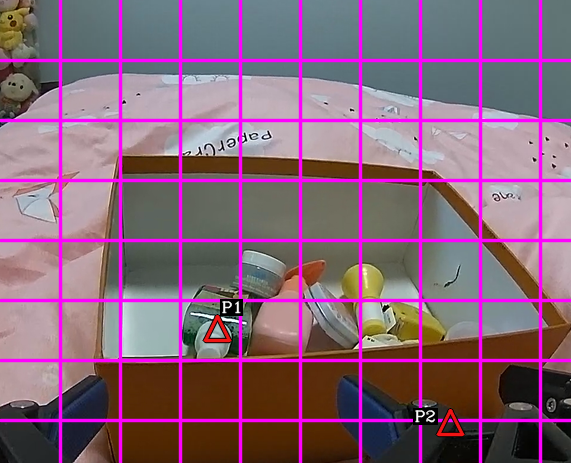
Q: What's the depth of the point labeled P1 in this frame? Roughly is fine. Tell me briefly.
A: About 275 mm.
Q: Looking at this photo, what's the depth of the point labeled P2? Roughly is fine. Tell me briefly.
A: 88 mm.
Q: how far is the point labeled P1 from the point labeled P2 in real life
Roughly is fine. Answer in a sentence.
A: It comes to 205 mm.
